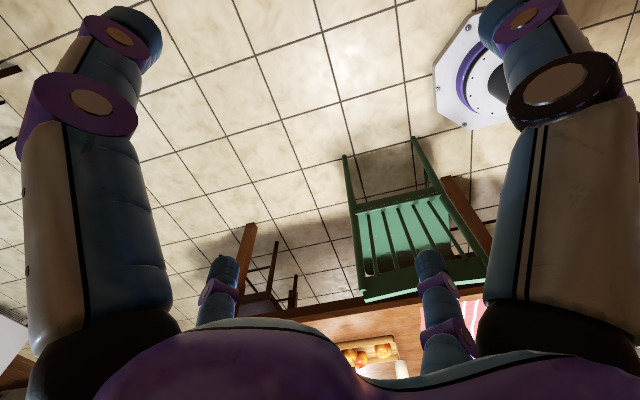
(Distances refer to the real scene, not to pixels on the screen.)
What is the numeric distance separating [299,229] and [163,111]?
1022 mm

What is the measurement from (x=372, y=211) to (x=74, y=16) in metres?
1.442

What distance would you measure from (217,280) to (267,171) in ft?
4.737

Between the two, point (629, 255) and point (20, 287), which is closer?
point (629, 255)

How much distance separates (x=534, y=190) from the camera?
0.193 ft

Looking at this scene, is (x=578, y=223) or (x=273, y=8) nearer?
(x=578, y=223)

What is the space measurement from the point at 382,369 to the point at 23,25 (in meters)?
2.225

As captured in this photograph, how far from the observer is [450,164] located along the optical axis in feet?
5.189

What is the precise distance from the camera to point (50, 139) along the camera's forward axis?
0.061 metres

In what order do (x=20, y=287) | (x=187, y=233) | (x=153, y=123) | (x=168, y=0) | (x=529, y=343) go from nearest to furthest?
(x=529, y=343) → (x=168, y=0) → (x=153, y=123) → (x=187, y=233) → (x=20, y=287)

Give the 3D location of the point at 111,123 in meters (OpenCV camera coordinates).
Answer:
(-0.053, -0.020, 0.073)

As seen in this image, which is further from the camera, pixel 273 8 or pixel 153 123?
pixel 153 123

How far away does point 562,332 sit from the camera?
0.045 meters

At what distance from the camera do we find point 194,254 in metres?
2.041

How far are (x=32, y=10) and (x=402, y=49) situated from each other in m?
1.504

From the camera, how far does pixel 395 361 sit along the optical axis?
54.67 inches

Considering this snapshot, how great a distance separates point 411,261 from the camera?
54.99 inches

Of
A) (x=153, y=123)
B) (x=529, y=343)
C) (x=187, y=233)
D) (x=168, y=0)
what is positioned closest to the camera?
(x=529, y=343)

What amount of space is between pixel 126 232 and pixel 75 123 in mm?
31

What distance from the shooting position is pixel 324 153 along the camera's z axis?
1534 mm

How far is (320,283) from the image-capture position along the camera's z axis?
2.266 metres

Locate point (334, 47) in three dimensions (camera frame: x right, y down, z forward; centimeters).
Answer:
(6.2, -65.3, 121.4)

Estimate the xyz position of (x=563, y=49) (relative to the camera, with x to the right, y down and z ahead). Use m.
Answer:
(0.065, -0.040, 0.076)
